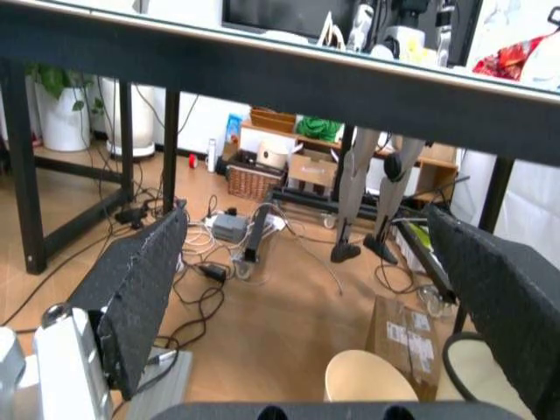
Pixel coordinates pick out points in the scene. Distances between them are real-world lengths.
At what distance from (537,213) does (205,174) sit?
90.05 inches

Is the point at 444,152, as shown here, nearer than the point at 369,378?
No

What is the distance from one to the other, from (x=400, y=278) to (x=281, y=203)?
3.119 feet

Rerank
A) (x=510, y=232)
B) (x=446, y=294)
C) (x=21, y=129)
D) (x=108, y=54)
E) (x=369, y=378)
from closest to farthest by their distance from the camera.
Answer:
(x=108, y=54), (x=369, y=378), (x=21, y=129), (x=446, y=294), (x=510, y=232)

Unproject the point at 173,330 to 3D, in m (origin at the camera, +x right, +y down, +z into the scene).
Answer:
(-0.404, 0.343, 1.076)

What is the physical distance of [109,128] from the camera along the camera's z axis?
2303 mm

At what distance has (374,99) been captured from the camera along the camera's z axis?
25.0 cm

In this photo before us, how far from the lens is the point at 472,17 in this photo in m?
2.152

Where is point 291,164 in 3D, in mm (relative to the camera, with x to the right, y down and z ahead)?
(97, -267, 2157)

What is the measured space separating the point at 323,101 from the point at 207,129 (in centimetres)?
262.2

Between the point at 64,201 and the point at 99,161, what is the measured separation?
2.302 ft

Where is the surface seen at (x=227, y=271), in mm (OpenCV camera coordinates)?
(-263, 231, 1430)

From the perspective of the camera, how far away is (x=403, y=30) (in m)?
1.038

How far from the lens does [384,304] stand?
3.377 ft

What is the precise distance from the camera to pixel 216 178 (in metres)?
2.478

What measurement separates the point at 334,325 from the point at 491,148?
107.6 centimetres

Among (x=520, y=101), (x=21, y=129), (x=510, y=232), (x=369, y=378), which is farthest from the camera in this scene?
(x=510, y=232)

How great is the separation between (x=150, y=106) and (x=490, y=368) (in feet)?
8.583

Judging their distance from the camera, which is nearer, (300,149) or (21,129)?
(21,129)

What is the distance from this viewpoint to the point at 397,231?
2.019 m

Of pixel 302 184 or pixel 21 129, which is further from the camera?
pixel 302 184

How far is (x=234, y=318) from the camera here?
3.876ft

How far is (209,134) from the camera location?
2734 millimetres
